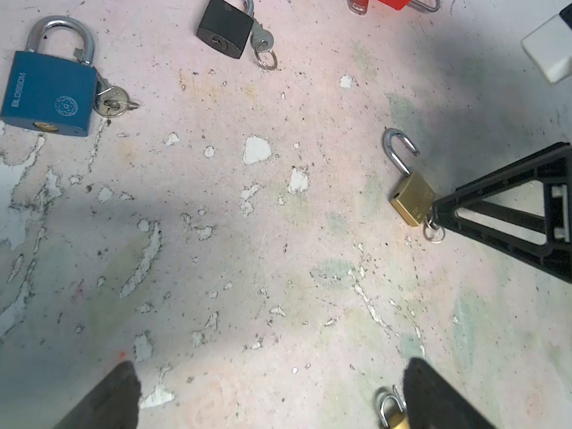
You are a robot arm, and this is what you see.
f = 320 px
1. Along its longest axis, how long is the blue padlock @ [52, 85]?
~0.065 metres
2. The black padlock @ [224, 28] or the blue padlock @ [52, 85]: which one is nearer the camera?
the blue padlock
